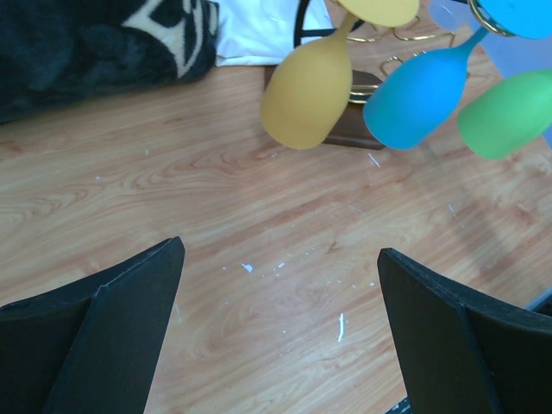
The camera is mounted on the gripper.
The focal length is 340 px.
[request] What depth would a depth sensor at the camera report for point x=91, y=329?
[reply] It's 8.0 cm away.
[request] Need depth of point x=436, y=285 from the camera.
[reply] It's 9.9 cm away.
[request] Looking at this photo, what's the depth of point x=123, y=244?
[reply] Point x=123, y=244 sits about 38.0 cm away.
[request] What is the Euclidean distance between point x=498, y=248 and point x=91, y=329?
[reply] Close to 58.6 cm.
